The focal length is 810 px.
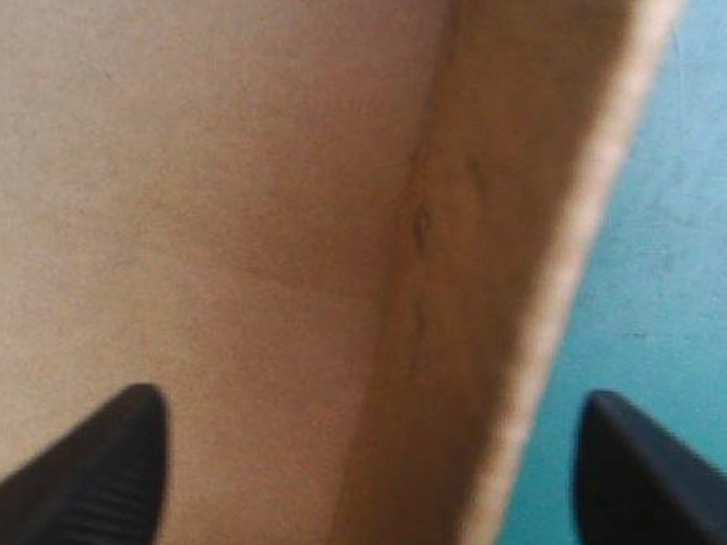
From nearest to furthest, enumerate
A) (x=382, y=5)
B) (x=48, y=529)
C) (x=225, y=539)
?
(x=48, y=529), (x=382, y=5), (x=225, y=539)

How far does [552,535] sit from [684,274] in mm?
69

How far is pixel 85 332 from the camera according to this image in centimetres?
18.0

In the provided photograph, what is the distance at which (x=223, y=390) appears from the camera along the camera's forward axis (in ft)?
0.599

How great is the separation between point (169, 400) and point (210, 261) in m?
0.035

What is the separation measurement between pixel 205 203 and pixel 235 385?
0.137ft

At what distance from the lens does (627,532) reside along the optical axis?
4.06 inches

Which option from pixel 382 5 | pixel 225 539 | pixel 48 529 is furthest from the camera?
pixel 225 539

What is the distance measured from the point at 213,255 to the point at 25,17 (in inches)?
2.32

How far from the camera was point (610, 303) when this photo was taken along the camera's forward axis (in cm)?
17.2

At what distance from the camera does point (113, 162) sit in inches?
6.54

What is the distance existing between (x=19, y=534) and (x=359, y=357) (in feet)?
0.338

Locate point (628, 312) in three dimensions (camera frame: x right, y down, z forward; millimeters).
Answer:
(56, 8, 173)

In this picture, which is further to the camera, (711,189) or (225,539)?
(225,539)

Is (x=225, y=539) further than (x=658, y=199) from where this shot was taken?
Yes

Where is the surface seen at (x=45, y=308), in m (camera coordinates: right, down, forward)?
(-0.069, 0.008, 0.178)

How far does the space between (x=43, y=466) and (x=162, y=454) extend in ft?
0.093

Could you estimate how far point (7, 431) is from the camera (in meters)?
0.189

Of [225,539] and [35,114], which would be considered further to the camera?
[225,539]

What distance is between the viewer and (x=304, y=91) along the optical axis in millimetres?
159

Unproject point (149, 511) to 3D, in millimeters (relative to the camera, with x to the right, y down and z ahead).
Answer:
(-29, 33, 115)

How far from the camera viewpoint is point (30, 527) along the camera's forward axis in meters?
0.082

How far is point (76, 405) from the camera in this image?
7.32 inches
